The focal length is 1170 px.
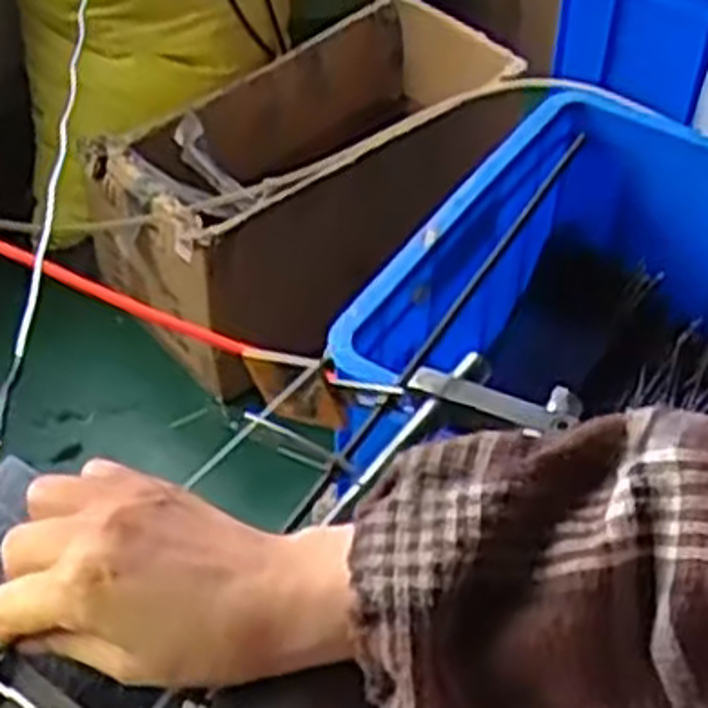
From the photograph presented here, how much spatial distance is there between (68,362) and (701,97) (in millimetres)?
819

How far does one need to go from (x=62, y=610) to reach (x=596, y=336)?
2.388 feet

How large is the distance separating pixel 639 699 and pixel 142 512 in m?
0.20

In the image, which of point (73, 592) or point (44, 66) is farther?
point (44, 66)

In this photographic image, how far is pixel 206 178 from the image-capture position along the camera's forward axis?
1.45m

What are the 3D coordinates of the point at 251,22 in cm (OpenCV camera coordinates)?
(-14.1, -45.2, 158.5)

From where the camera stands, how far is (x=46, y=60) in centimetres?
160.5

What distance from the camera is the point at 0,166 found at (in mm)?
1708

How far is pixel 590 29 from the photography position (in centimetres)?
131.4

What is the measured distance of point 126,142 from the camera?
1.45 metres

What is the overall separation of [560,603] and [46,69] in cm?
139.3

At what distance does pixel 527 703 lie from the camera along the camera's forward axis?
1.400 feet

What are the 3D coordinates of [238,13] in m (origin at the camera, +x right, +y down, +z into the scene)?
(-0.155, -0.456, 1.558)

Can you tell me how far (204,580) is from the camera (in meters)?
0.44

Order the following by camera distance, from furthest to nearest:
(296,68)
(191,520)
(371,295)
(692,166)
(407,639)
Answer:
(296,68)
(692,166)
(371,295)
(191,520)
(407,639)

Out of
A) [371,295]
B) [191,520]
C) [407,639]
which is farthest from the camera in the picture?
[371,295]

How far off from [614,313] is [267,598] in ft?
2.32

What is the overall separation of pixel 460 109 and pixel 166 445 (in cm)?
55.4

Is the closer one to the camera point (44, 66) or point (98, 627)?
point (98, 627)

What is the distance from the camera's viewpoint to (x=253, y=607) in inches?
17.13

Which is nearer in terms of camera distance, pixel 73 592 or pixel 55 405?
pixel 73 592

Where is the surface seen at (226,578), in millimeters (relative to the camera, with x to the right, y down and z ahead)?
(-49, 85, 440)

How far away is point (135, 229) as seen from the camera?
141.7cm
